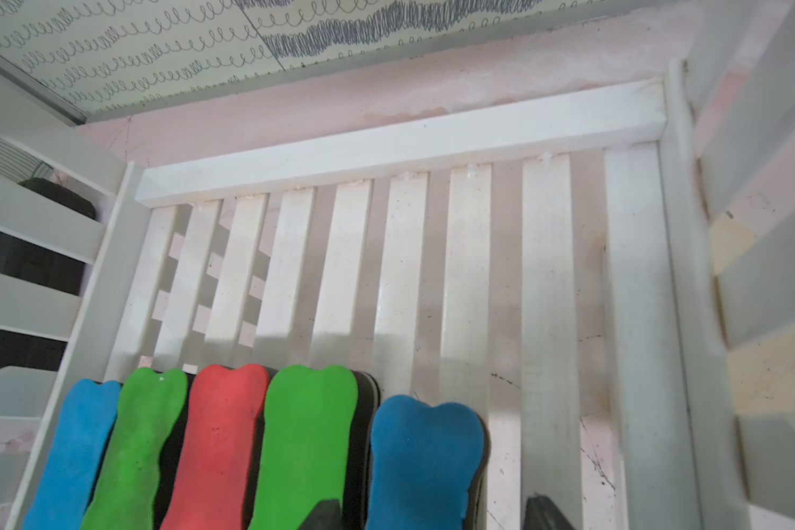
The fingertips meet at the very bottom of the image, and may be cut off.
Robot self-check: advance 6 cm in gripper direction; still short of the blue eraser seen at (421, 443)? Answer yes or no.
no
